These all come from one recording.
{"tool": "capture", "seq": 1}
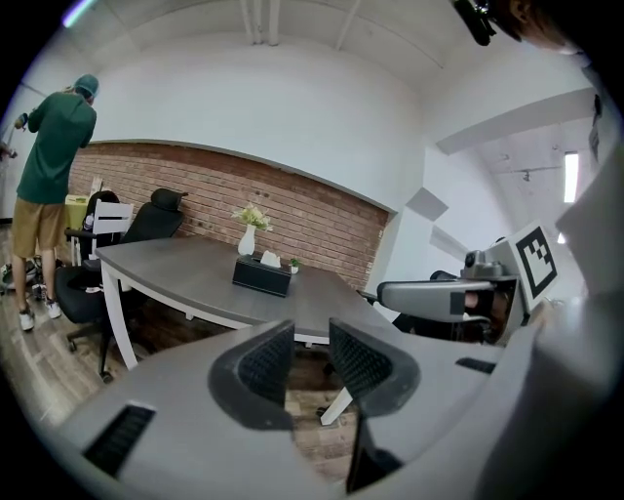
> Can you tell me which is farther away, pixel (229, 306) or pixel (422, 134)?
Pixel (422, 134)
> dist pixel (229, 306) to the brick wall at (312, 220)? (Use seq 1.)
91 centimetres
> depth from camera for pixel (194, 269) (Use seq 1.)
48 centimetres
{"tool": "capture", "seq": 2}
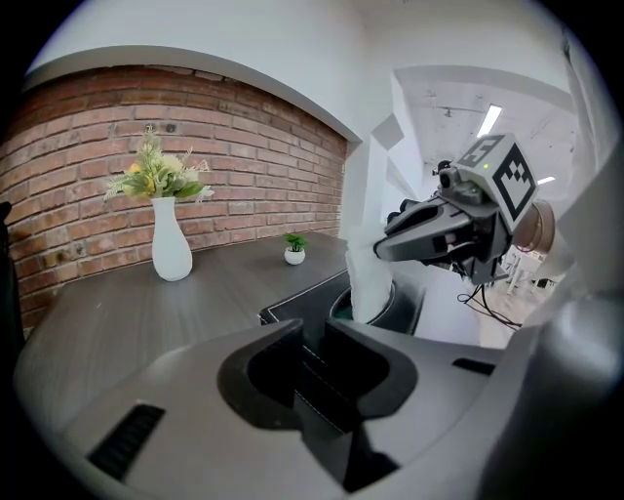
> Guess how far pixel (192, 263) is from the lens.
39 centimetres
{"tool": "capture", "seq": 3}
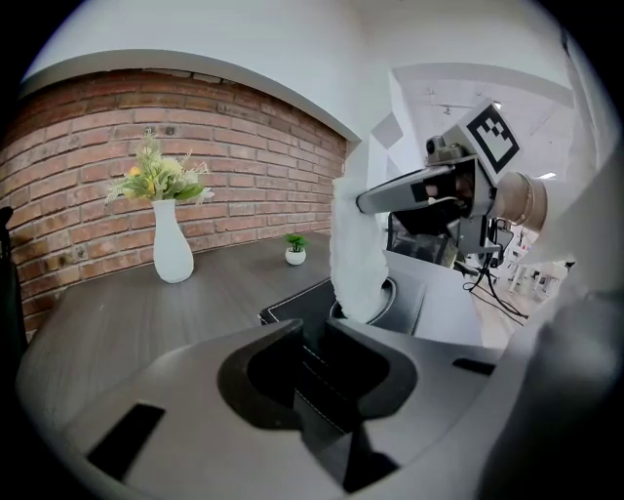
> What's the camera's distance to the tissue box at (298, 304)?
15 centimetres
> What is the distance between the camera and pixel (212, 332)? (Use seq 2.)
19 centimetres
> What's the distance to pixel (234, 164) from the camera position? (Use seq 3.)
50 centimetres
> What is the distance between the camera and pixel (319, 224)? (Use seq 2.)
98 centimetres
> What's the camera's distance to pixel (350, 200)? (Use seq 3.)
16 centimetres
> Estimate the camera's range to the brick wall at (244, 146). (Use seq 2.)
50 centimetres
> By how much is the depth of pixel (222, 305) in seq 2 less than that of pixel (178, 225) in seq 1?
49 centimetres
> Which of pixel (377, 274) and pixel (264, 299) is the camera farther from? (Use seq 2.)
Pixel (264, 299)
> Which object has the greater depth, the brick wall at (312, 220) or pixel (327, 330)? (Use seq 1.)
The brick wall at (312, 220)
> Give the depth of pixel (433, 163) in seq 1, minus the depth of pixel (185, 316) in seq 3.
70 centimetres
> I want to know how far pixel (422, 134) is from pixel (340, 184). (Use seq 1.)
114 centimetres
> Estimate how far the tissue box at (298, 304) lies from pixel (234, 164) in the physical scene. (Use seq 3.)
61 centimetres
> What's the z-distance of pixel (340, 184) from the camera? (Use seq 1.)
101 centimetres
